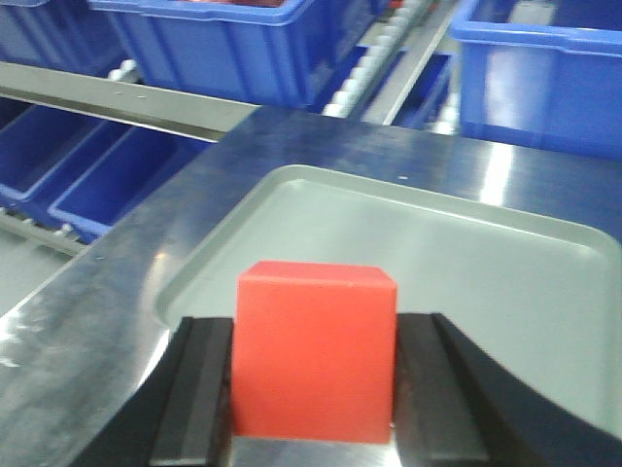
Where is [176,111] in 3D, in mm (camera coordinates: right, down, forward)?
(-237, -182, 838)

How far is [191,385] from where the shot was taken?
9.0 centimetres

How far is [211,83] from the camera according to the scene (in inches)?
28.61

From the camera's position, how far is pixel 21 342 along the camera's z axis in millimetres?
420

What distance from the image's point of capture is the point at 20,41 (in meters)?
0.94

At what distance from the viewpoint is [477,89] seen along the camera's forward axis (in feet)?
1.90

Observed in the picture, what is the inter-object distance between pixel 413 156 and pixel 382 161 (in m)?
0.04

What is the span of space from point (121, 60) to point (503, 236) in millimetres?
867

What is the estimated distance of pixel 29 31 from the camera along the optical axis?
35.89 inches

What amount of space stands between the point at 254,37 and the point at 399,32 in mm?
327

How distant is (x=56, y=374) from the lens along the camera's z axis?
1.285 feet

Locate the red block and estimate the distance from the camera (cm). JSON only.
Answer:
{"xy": [314, 351], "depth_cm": 10.1}

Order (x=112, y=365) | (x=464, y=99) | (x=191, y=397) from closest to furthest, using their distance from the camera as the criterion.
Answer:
(x=191, y=397), (x=112, y=365), (x=464, y=99)

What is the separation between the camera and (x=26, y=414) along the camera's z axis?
0.37m

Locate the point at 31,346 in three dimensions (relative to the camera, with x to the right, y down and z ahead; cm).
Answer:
(-24.3, 11.3, 41.9)

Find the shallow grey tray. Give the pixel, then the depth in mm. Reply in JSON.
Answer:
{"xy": [429, 242], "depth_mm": 446}

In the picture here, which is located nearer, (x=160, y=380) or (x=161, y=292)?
(x=160, y=380)

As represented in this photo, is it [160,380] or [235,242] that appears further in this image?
[235,242]

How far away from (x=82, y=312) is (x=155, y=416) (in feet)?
1.33
